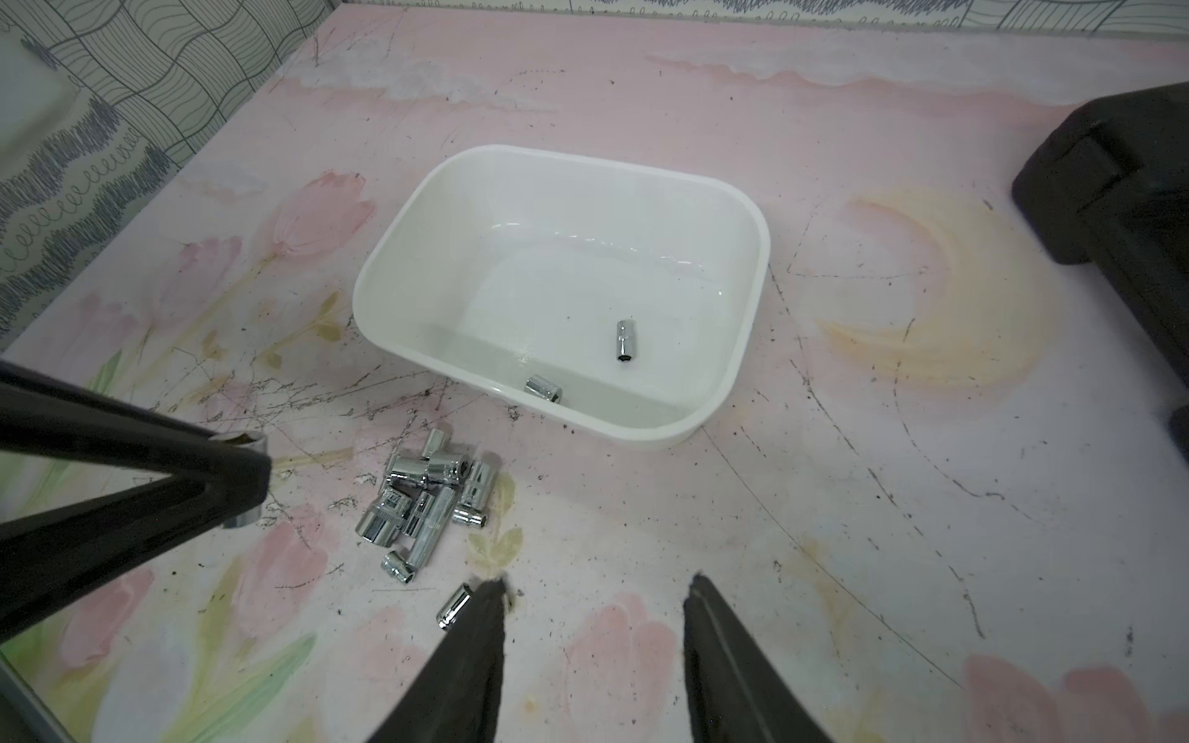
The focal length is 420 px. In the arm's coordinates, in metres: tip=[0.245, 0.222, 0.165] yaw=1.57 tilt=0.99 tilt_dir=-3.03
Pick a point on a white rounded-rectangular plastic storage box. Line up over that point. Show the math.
White rounded-rectangular plastic storage box: pixel (580, 194)
Spot straight below the gripper: (634, 613)
Gap right in the picture ≈ -0.024 m
Gap up in the picture ≈ 0.250 m
Picture right, in the arm's axes = (cos(yaw), sin(yaw)) = (cos(1.57), sin(1.57)) = (0.001, 1.000)
Picture up, in the arm's axes = (-sin(yaw), cos(yaw)) = (-1.000, 0.001)
Move = gap right × picture right + gap up × picture up = -0.024 × (0.001, 1.000) + 0.250 × (-1.000, 0.001) = (-0.250, -0.024) m
Target = tip + move = (0.245, 0.222) + (-0.250, -0.024) = (-0.005, 0.198) m
Distance to move = √((-0.250)² + (-0.024)²) = 0.251 m
Lined up before the move (within 0.02 m)? 0.251 ≥ 0.02, so no
